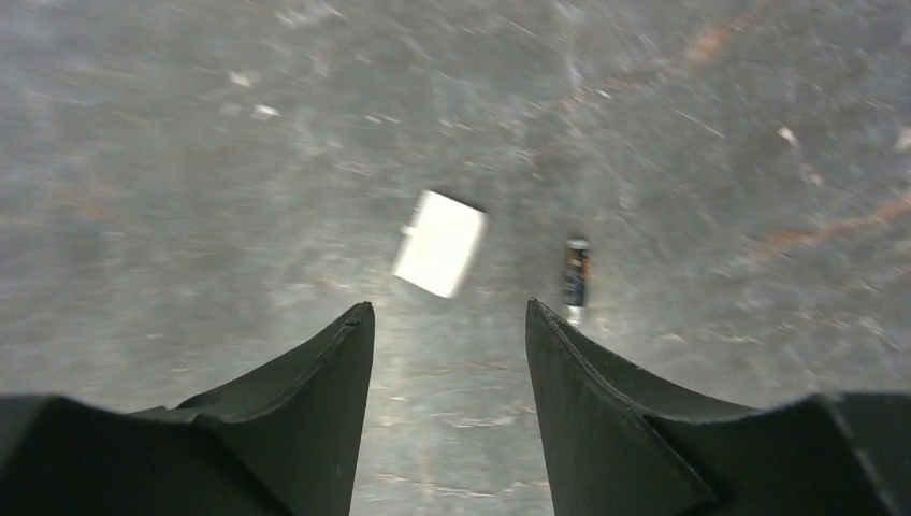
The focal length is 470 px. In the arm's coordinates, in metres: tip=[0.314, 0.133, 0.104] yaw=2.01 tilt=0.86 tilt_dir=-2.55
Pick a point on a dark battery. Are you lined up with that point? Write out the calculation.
Dark battery: pixel (577, 244)
Where the gripper would land, going straight down: (483, 283)
Error right in the picture: about 0.047 m
Error up in the picture: about 0.020 m
Picture right, in the arm's axes = (cos(yaw), sin(yaw)) = (cos(2.01), sin(2.01)) = (-0.425, 0.905)
Picture up, in the arm's axes = (-sin(yaw), cos(yaw)) = (-0.905, -0.425)
Move = error right * picture right + error up * picture up = 0.047 * (-0.425, 0.905) + 0.020 * (-0.905, -0.425) = (-0.038, 0.034) m
Target = tip + move = (0.314, 0.133) + (-0.038, 0.034) = (0.276, 0.167) m
Length of the move = sqrt((-0.038)^2 + 0.034^2) = 0.051 m
Lined up (within 0.02 m)? 0.051 >= 0.02, so no
